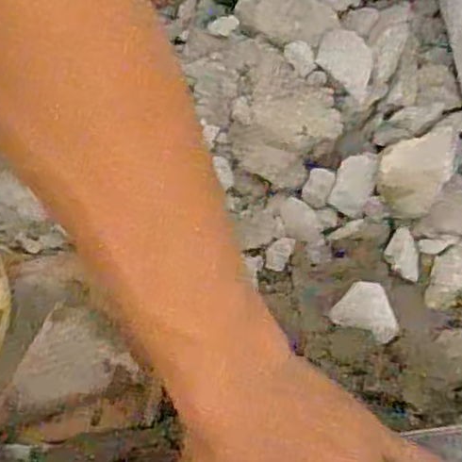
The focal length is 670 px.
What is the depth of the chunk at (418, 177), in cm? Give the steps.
Endpoints: (417, 137), (417, 218)
Actual size ≈ 5.8 cm
Size in pixels = 218 - 137 = 81 px
Distance from the camera = focal length * actual size / size in pixels = 670 * 5.8 / 81 = 48.0 cm
